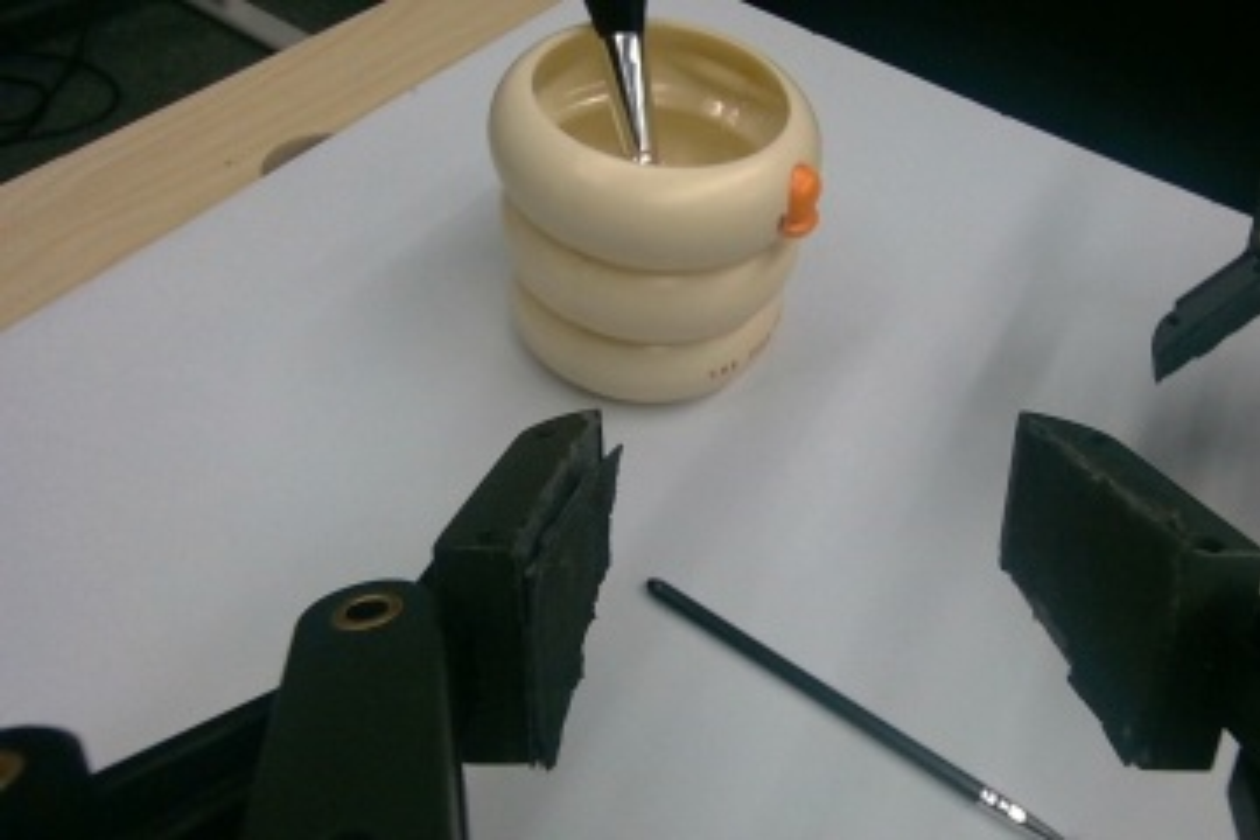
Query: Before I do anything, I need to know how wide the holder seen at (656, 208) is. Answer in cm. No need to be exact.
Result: 10 cm wide.
